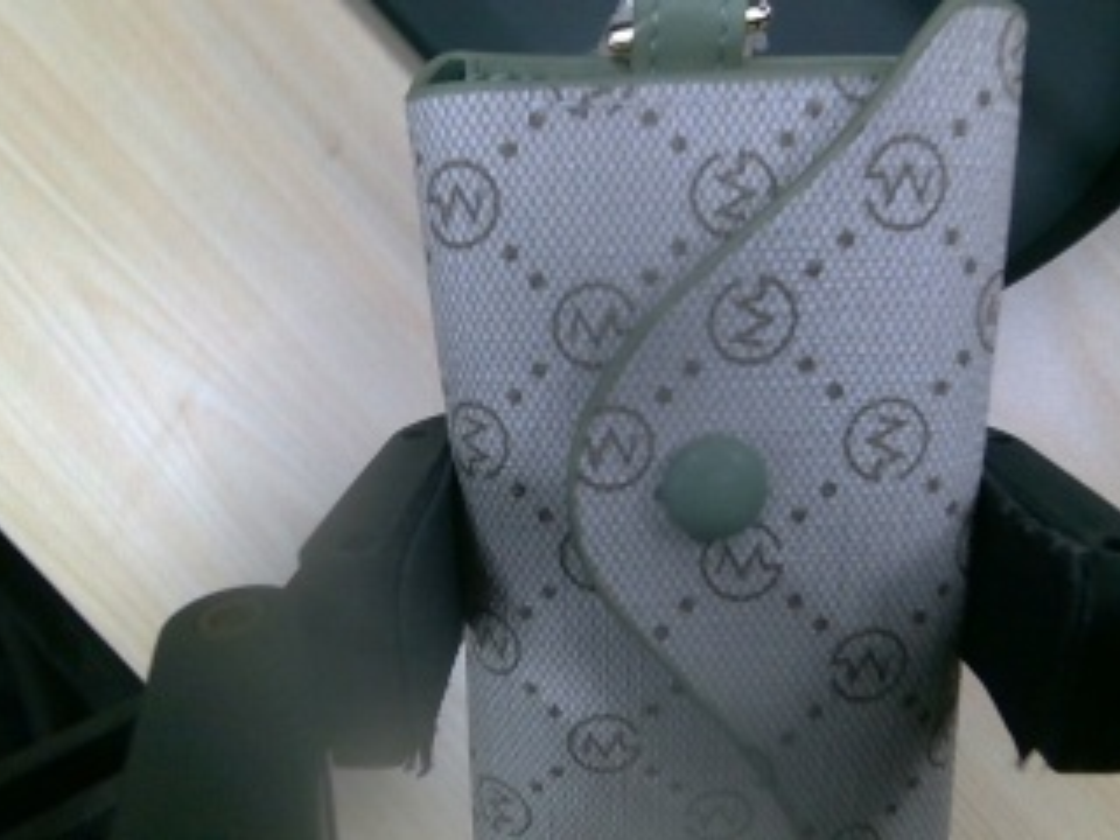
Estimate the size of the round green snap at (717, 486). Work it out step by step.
Real size ≈ 1.0 cm
Opposite edges: (671, 514), (761, 460)
Apparent size = sqrt((761 - 671)^2 + (514 - 460)^2) = 105 px
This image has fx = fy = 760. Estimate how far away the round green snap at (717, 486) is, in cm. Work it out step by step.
Distance from the camera = focal length * real size / apparent size = 760 * 1.0 / 105 = 7.2 cm
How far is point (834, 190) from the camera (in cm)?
6.7
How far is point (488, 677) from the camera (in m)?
0.085
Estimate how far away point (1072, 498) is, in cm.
7.6
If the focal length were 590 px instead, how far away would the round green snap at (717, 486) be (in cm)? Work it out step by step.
Distance from the camera = focal length * real size / apparent size = 590 * 1.0 / 105 = 5.6 cm
